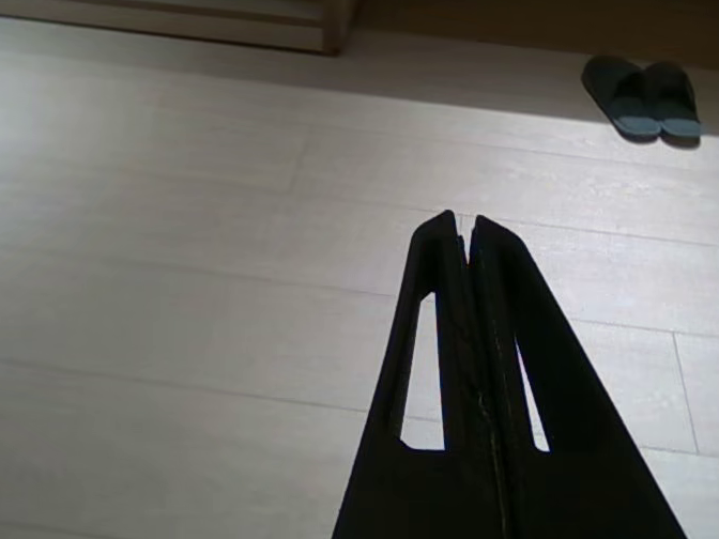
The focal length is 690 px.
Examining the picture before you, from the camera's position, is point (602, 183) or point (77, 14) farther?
point (77, 14)

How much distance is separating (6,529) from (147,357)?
245 millimetres

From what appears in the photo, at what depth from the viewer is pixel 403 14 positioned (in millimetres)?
1579

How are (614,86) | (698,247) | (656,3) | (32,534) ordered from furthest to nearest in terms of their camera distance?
(656,3), (614,86), (698,247), (32,534)

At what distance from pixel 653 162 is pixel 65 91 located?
1.095 metres

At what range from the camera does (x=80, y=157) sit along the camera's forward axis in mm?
1191

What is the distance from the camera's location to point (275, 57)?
143.6 cm

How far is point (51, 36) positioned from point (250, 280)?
2.696 feet

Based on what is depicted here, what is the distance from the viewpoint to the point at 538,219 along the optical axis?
110.8 cm

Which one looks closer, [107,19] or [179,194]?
[179,194]

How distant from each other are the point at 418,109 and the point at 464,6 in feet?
1.494

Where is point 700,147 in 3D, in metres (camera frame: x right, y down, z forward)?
(0.646, -0.232, 1.258)

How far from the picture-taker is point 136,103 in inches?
51.37

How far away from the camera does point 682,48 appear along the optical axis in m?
1.505

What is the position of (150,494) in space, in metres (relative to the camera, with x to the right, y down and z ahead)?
(-0.227, 0.247, 0.779)

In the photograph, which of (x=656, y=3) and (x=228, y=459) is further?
(x=656, y=3)

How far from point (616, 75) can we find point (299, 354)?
2.884 ft

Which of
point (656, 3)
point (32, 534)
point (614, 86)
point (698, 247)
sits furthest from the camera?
point (656, 3)

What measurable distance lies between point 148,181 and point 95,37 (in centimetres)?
49.9

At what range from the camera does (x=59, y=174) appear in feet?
3.801

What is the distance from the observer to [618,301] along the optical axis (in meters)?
0.990

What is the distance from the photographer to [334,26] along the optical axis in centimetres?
139.7

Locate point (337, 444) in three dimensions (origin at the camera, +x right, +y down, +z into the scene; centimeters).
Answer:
(-2.4, 20.6, 82.2)
